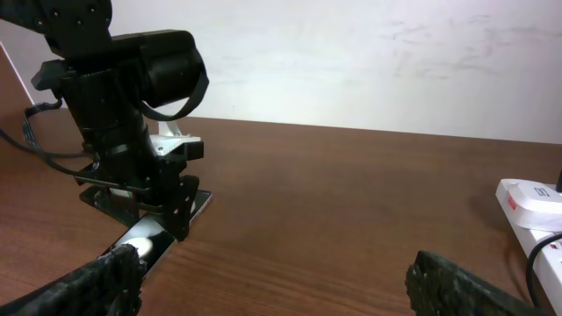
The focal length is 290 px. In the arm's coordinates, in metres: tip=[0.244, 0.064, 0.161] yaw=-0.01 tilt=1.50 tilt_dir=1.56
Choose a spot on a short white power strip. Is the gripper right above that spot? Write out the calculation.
Short white power strip: at (547, 266)
Going straight down, the gripper lands: below the picture
Offset right in the picture ≈ 0.240 m
Offset up in the picture ≈ 0.118 m
Picture right, in the arm's axes = (cos(yaw), sin(yaw)) = (cos(-0.01), sin(-0.01)) = (1.000, -0.010)
Picture up, in the arm's axes = (-sin(yaw), cos(yaw)) = (0.010, 1.000)
Move = offset right * picture right + offset up * picture up = 0.240 * (1.000, -0.010) + 0.118 * (0.010, 1.000) = (0.241, 0.116) m
Goal = tip + move = (0.244, 0.064) + (0.241, 0.116) = (0.485, 0.180) m
Distance to move = sqrt(0.241^2 + 0.116^2) = 0.267 m
Lined up (within 0.02 m)? 0.267 >= 0.02, so no
